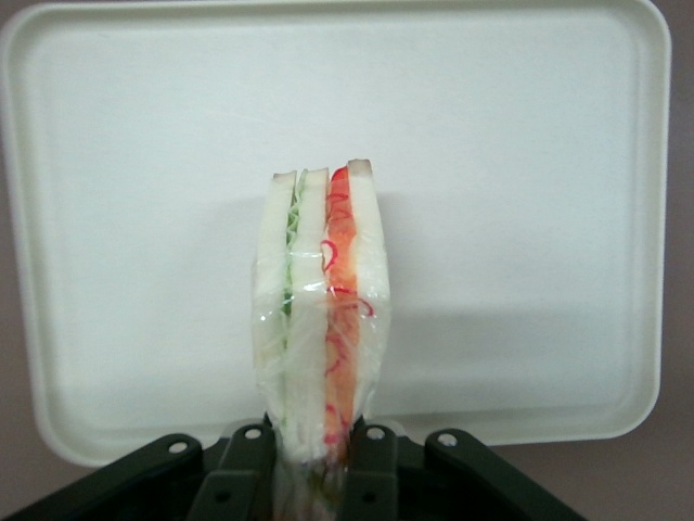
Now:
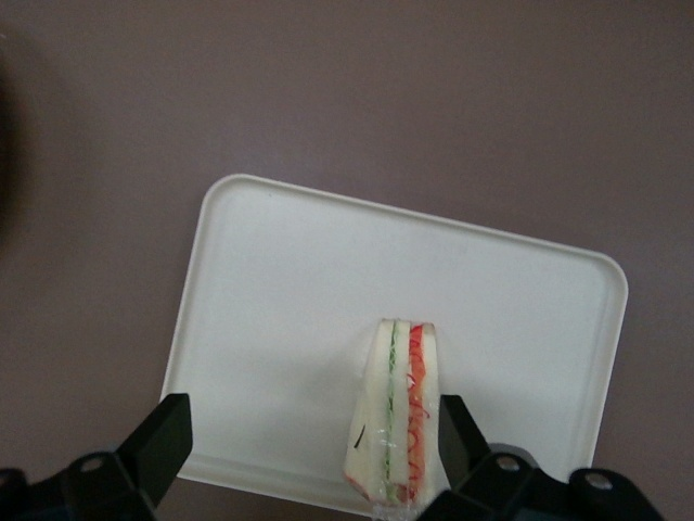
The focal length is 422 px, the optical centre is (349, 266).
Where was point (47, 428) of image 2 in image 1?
out of view
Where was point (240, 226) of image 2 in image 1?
[73, 93]
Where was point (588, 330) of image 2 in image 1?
[618, 117]
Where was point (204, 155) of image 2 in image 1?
out of view
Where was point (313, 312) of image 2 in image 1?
[216, 191]
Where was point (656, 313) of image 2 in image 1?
out of view
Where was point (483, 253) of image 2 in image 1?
[439, 41]
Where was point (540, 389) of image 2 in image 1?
[566, 219]
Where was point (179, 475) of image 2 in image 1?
[99, 460]
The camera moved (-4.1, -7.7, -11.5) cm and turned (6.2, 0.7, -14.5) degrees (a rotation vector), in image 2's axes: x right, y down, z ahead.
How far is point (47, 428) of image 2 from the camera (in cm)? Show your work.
Same point in image 1: out of view, so can't triangulate
Depth ≈ 36.6 cm
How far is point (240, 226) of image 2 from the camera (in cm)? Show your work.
Same point in image 1: (73, 93)
Lens distortion: small
Without the rotation = (73, 93) rotated by (-6.2, -0.7, 14.5) degrees = (123, 82)
Shift in y = 82 - 226 = -144 px
Pixels from centre = 82 - 266 = -184 px
Depth = (focal length · move down - pixels from centre · move ahead) / shift = (422 · (-7.7) - (-184) · (-11.5)) / (-144) = (-3249.4 - 2116) / (-144) = -5365.4 / (-144) = 37.3 cm
